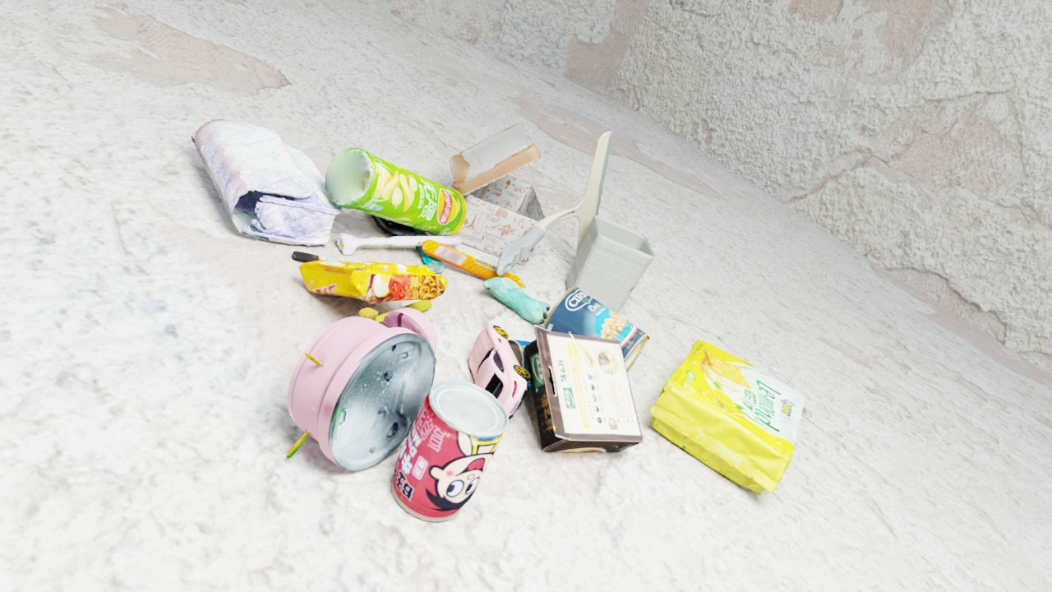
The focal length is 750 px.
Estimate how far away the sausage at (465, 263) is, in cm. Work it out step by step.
Opposite edges: (420, 243), (521, 287)
Real span ≈ 14.7 cm
Span in the image = √((521 − 420)² + (287 − 243)²) = 110 px
Distance from the camera = focal length × real span ÷ span in the image = 750 × 14.7 ÷ 110 = 100.2 cm
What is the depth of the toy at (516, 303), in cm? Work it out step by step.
Opposite edges: (485, 280), (545, 319)
Real span ≈ 9.3 cm
Span in the image = √((545 − 485)² + (319 − 280)²) = 72 px
Distance from the camera = focal length × real span ÷ span in the image = 750 × 9.3 ÷ 72 = 96.9 cm
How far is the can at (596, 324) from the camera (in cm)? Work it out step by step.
Opposite edges: (555, 304), (638, 356)
Real span ≈ 12.0 cm
Span in the image = √((638 − 555)² + (356 − 304)²) = 98 px
Distance from the camera = focal length × real span ÷ span in the image = 750 × 12.0 ÷ 98 = 91.8 cm
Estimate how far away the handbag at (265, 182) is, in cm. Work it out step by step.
Opposite edges: (237, 122), (301, 245)
Real span ≈ 16.8 cm
Span in the image = √((301 − 237)² + (245 − 122)²) = 139 px
Distance from the camera = focal length × real span ÷ span in the image = 750 × 16.8 ÷ 139 = 90.6 cm
